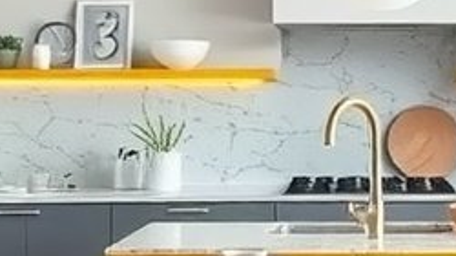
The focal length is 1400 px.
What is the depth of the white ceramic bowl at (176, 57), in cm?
640.2
